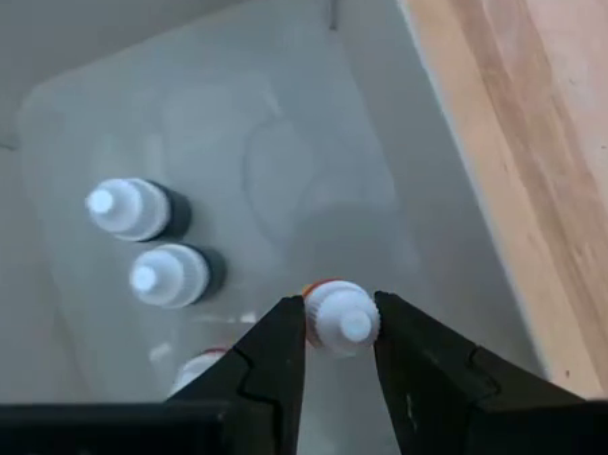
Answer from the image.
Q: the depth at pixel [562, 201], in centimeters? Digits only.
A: 15
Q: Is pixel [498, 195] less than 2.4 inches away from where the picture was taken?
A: no
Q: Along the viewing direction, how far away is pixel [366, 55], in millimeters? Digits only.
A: 144
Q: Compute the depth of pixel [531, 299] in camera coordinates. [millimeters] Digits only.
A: 145
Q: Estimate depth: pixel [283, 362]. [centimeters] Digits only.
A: 7
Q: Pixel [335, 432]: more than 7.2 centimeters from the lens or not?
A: yes
